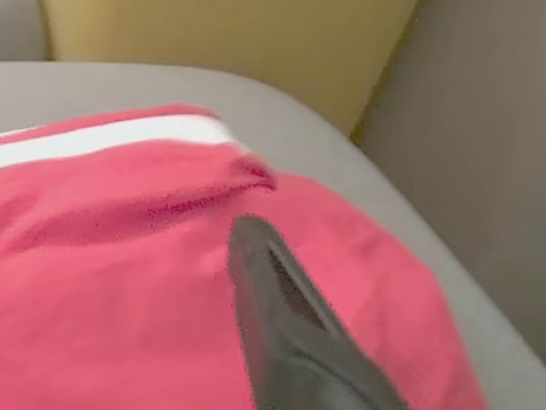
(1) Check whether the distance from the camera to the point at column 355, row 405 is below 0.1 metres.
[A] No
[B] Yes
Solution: [B]
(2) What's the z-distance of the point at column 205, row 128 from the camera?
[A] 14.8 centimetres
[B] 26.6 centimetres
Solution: [B]
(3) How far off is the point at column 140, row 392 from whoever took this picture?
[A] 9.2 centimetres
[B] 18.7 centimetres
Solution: [B]
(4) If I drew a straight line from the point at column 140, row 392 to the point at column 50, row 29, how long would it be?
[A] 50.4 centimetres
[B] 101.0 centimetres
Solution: [A]
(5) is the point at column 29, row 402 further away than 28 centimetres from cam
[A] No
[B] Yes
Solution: [A]
